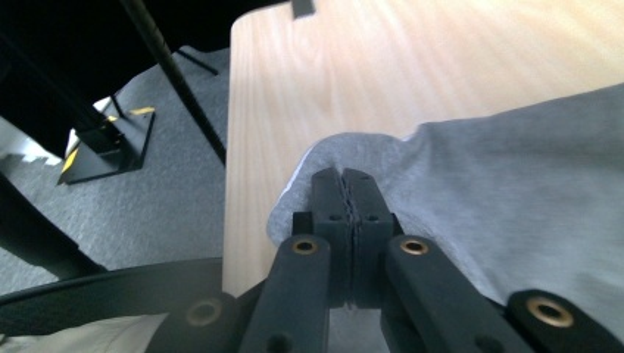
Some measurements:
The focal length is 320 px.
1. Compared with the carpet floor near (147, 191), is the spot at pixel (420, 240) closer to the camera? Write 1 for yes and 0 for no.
1
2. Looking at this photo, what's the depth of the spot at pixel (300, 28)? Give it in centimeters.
~28.8 cm
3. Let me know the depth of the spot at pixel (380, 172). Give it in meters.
~0.177 m
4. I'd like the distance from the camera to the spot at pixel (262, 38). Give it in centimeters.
~29.0 cm
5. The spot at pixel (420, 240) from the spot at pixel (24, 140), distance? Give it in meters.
~1.920 m
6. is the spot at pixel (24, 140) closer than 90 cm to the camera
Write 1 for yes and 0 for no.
0
